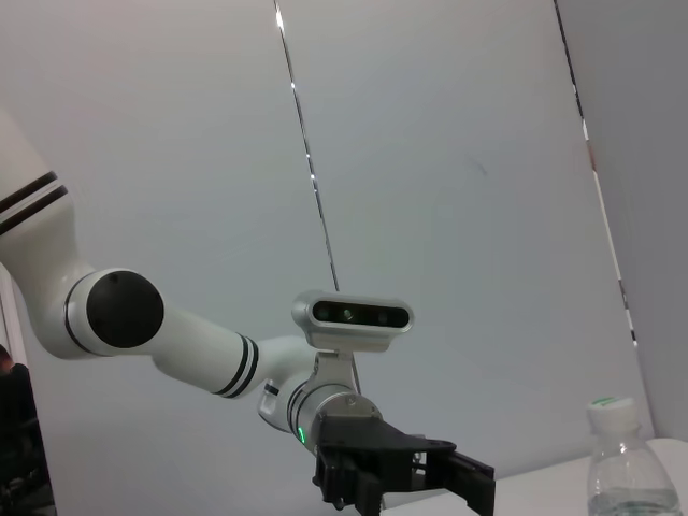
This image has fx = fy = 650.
more distant of the grey wall @ [430, 161] / the bottle @ [627, 469]	The grey wall
more distant of the surface at [218, 350] / the surface at [348, 246]	The surface at [348, 246]
the surface at [61, 442] range from camera	0.814 metres
the surface at [461, 377] distance to camera	0.897 metres
the surface at [101, 161] depth from viewpoint	0.834 metres
